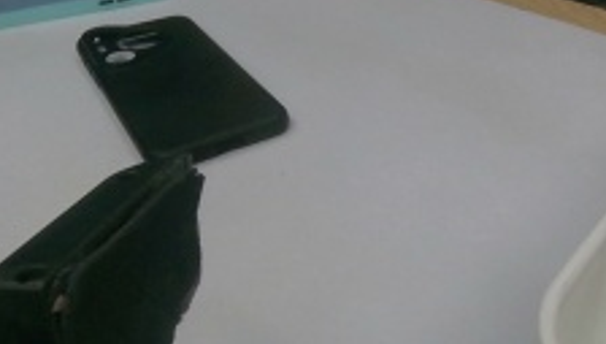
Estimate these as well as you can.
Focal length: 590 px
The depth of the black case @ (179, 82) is 0.35 m.
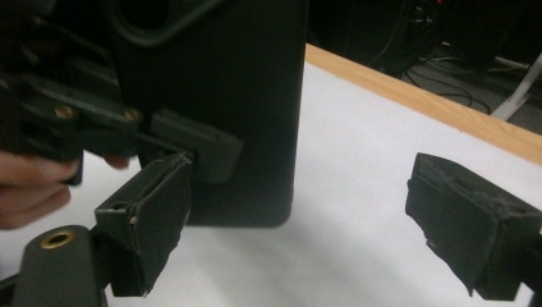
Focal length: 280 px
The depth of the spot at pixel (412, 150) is 0.33 m.
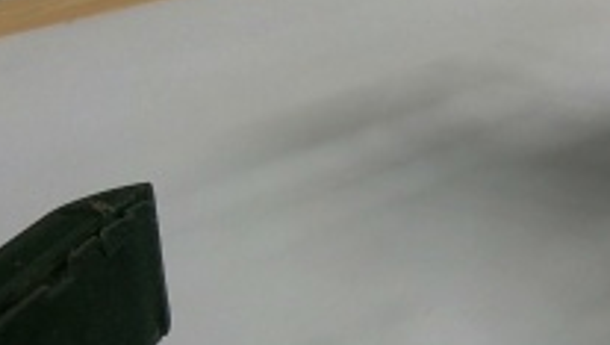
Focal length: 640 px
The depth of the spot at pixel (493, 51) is 0.34 m.
